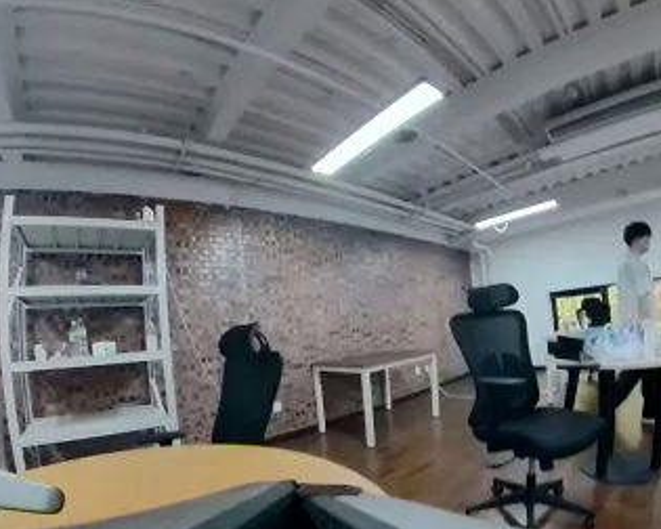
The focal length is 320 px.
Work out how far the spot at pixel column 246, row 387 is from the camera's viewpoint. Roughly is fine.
1.2 metres
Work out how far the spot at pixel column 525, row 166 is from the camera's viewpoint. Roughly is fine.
3.7 metres
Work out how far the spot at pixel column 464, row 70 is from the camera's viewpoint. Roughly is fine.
2.4 metres
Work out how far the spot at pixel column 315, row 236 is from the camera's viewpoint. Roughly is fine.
3.7 metres
